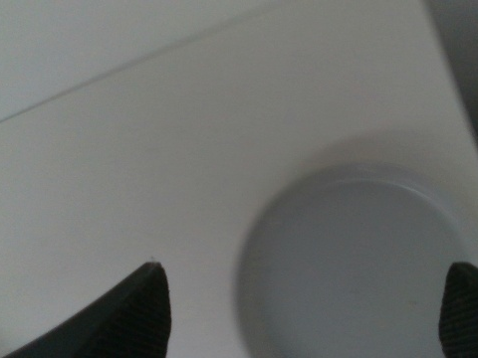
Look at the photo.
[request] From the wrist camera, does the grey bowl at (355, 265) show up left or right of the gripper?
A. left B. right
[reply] B.
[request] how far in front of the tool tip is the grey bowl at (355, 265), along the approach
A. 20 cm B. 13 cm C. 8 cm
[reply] A.
